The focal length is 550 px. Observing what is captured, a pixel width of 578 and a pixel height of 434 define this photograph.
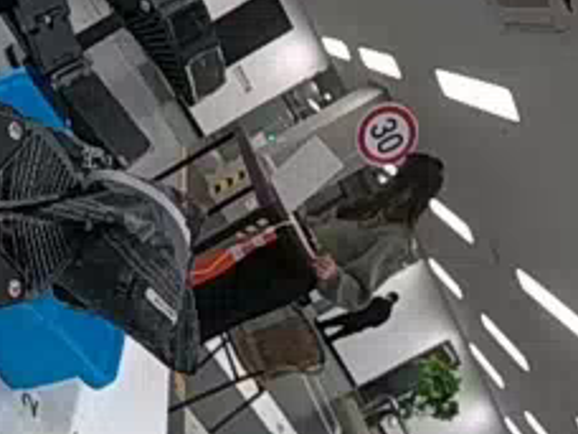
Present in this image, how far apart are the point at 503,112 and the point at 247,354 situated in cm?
300.1

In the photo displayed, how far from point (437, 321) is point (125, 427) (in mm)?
9581

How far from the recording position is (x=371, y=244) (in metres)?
2.118

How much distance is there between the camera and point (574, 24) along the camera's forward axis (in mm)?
3138

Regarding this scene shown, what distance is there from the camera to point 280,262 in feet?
6.857

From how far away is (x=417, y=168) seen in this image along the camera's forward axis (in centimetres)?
222.1

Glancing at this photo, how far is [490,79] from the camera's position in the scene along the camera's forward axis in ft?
14.570

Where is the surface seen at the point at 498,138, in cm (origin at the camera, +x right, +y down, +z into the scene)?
(181.9, -69.2, 492.0)

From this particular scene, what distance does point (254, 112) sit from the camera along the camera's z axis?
27.083 feet

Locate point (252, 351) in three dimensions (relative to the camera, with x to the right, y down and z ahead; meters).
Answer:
(-0.184, 0.651, 2.678)

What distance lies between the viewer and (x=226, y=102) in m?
8.093

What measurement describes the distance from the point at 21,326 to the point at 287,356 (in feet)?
7.756

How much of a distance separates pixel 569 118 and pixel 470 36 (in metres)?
1.149

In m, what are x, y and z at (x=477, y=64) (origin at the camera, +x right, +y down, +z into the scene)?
(1.520, -1.237, 4.528)

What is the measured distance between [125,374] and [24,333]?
24.0 cm

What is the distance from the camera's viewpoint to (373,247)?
2.112 metres

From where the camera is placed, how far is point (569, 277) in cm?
502.7
